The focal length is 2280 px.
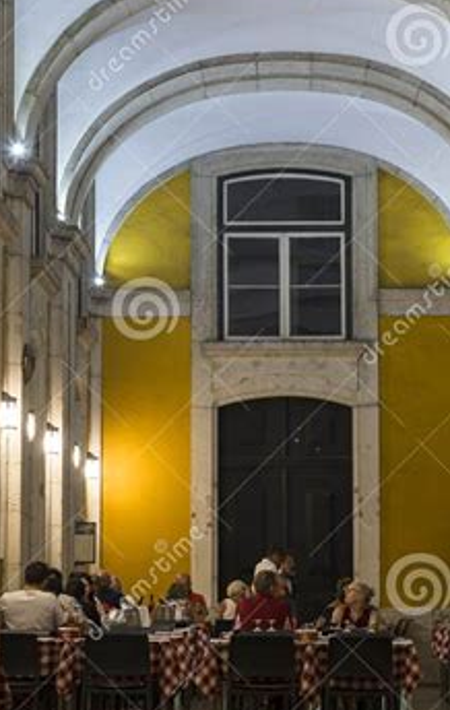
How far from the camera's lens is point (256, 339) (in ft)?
107

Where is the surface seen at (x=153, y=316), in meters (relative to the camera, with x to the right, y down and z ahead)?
(-1.02, -0.55, 32.64)

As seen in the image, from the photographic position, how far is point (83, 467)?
1185 inches

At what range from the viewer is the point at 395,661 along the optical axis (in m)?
14.7

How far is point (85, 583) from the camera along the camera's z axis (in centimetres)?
1999

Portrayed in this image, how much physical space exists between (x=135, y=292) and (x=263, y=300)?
1841 mm

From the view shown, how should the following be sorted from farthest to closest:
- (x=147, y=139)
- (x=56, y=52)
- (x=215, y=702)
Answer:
(x=147, y=139) → (x=56, y=52) → (x=215, y=702)

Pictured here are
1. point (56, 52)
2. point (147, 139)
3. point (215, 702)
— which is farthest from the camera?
point (147, 139)

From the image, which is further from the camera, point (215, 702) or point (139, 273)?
point (139, 273)

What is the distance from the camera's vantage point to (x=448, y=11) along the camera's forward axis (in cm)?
2148

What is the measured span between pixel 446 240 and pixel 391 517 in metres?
4.04

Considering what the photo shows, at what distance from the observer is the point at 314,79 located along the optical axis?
27.3 metres

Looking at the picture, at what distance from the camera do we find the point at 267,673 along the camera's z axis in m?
14.7

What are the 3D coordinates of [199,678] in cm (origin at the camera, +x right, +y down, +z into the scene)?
(-17, 214, 1531)

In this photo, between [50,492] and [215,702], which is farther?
[50,492]

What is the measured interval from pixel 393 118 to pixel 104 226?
4.56m

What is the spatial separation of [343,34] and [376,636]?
40.6 feet

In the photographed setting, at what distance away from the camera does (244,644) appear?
1477cm

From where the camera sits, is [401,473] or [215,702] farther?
[401,473]

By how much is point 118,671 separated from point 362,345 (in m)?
17.3

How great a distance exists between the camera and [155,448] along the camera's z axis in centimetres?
3230

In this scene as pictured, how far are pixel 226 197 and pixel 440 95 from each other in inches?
272

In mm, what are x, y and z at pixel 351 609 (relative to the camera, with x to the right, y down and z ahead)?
(953, 1907, 17237)
